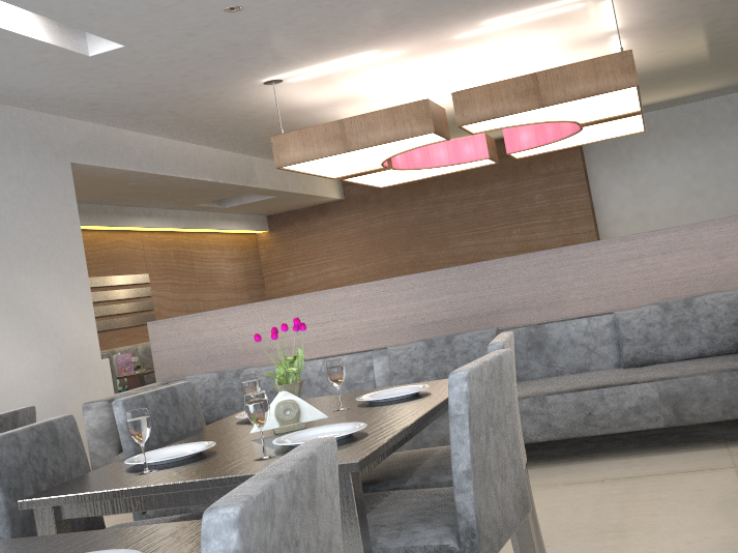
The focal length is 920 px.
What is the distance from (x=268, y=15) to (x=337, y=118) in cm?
314

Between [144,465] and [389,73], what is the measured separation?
502 centimetres

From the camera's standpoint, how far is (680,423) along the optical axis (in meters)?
4.09

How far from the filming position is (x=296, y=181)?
10.1 meters

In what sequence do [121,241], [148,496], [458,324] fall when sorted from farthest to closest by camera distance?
[121,241] → [458,324] → [148,496]

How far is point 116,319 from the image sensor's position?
28.4 feet

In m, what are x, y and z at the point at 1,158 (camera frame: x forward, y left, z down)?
(5.56, 2.25, -0.72)

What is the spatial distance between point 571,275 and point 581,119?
1944 mm

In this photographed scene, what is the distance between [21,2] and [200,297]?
252 inches

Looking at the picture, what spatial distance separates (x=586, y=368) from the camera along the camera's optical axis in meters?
4.79

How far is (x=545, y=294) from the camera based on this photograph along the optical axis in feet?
16.6

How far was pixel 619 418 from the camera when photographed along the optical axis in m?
4.15

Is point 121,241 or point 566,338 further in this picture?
point 121,241

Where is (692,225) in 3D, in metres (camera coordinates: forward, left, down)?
(4.80, -1.70, -0.27)

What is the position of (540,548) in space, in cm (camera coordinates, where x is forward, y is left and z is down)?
(270, -50, 79)

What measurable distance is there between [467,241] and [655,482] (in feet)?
24.7

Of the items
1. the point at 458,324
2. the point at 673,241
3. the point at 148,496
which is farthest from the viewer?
the point at 458,324

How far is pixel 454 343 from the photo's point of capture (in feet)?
16.2

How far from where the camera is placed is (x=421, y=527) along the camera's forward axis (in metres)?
1.86

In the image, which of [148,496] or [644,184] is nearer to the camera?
[148,496]

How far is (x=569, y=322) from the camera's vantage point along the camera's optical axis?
16.0 feet

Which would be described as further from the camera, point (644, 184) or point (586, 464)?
point (644, 184)

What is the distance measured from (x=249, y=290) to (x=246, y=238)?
0.68 meters
